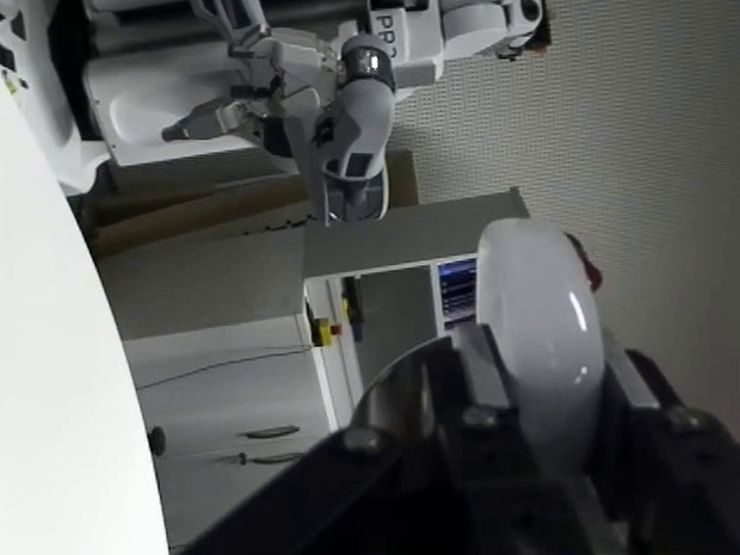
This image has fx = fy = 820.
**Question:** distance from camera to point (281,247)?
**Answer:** 251.3 cm

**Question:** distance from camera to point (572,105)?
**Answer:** 257.9 cm

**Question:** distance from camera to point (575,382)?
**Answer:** 14.3 cm

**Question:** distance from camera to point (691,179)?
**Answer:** 269.8 cm

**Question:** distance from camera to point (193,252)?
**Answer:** 258.0 cm

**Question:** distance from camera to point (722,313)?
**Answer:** 292.4 cm

